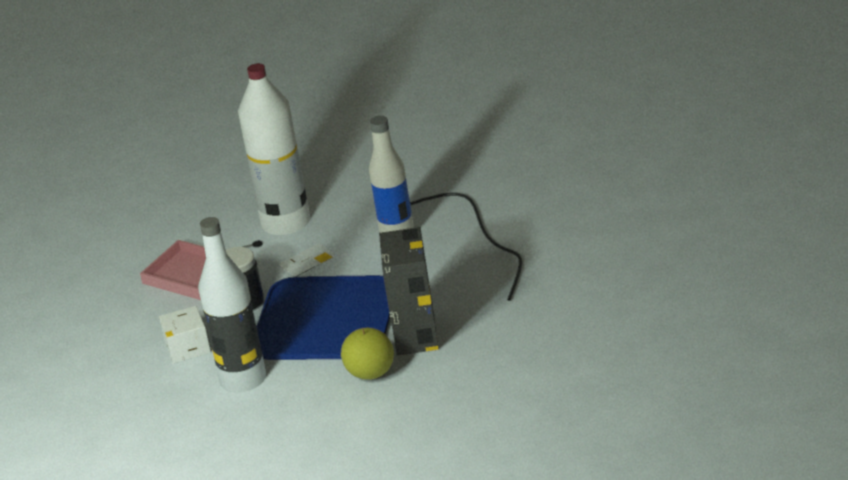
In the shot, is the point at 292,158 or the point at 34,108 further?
the point at 34,108

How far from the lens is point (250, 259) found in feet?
12.83

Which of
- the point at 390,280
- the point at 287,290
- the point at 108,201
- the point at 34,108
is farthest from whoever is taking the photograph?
the point at 34,108

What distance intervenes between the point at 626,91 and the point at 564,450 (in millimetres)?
1031

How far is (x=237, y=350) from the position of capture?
146.68 inches

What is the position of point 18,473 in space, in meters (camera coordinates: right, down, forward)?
(-0.626, 0.361, 3.672)

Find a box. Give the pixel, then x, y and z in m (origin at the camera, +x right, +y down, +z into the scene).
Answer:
(408, 291), at (-0.024, 0.081, 3.729)

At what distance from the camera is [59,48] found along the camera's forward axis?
4.80 m

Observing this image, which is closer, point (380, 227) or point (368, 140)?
point (380, 227)

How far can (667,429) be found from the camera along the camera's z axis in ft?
11.68

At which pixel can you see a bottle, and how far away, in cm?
(229, 315), 368.7 cm

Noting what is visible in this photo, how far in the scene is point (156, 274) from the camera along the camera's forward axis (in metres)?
4.07

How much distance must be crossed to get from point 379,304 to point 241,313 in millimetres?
304

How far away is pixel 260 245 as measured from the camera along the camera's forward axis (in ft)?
13.48

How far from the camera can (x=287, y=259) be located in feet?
13.33

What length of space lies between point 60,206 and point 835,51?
1.45 meters

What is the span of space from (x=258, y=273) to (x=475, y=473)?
0.61m

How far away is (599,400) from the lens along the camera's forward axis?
3.64m

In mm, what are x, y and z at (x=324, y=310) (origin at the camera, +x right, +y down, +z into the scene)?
(-164, 116, 3922)
